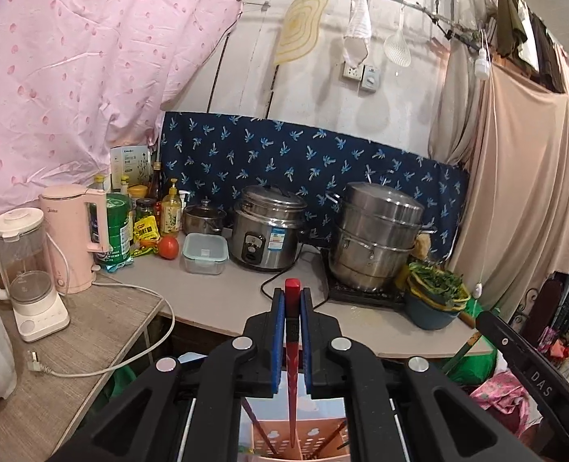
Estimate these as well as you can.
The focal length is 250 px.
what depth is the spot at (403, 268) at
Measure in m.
0.799 m.
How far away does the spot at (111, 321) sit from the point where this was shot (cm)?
42.3 cm.
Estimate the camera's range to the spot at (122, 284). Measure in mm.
539 mm.
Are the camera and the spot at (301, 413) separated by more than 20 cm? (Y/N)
Y.
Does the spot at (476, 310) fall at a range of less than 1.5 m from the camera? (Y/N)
Y.
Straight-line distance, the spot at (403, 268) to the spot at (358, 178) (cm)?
42.8 cm.
